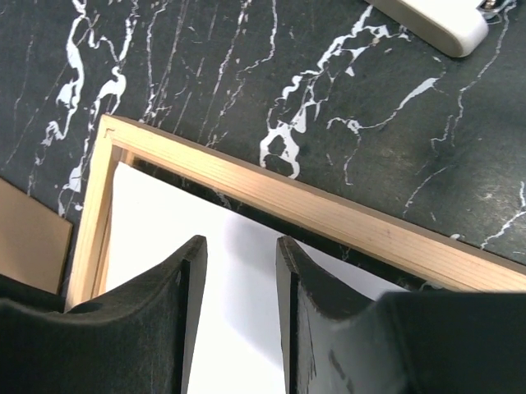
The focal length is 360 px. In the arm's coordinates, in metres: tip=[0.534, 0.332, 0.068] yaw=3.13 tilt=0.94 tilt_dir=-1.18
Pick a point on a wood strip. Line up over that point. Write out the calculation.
Wood strip: pixel (432, 256)
Where the gripper would land: (281, 230)
Error right in the image ≈ 0.073 m
Error up in the image ≈ -0.006 m
Image right, in the arm's axes = (cos(yaw), sin(yaw)) = (cos(3.13), sin(3.13)) = (-1.000, 0.012)
Image up, in the arm's axes = (-sin(yaw), cos(yaw)) = (-0.012, -1.000)
Move = error right · image right + error up · image up = 0.073 · (-1.000, 0.012) + (-0.006) · (-0.012, -1.000) = (-0.073, 0.007) m
Goal = tip + move = (0.534, 0.332) + (-0.073, 0.007) = (0.461, 0.339) m
Length of the move = √((-0.073)² + 0.007²) = 0.073 m
Lined up already (within 0.02 m)? 0.073 ≥ 0.02, so no
